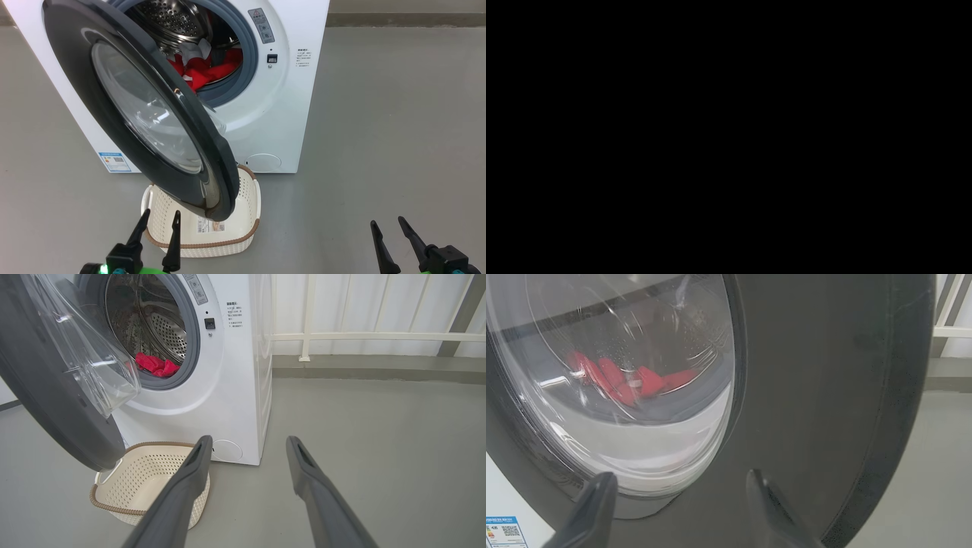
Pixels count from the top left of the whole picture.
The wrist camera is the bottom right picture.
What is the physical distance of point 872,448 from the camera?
0.528 feet

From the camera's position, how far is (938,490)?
0.931 m

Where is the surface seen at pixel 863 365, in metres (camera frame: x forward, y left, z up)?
(0.153, -0.058, 0.019)

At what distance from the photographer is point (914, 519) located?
0.815 m

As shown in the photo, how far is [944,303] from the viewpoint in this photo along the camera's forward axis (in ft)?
5.138

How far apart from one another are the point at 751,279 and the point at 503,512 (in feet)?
1.863

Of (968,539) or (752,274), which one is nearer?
(752,274)

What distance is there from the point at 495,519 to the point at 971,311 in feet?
6.411

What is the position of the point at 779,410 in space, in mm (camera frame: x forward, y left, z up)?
(182, -27, 0)

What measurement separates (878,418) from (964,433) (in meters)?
1.308

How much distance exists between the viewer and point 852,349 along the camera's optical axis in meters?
0.154

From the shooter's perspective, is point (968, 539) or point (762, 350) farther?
point (968, 539)

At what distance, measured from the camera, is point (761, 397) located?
0.184m

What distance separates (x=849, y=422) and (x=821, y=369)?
2.8 cm

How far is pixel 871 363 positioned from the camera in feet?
0.495

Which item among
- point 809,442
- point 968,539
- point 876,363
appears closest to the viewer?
point 876,363

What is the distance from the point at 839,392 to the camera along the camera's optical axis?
0.535 ft

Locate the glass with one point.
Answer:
(628, 380)
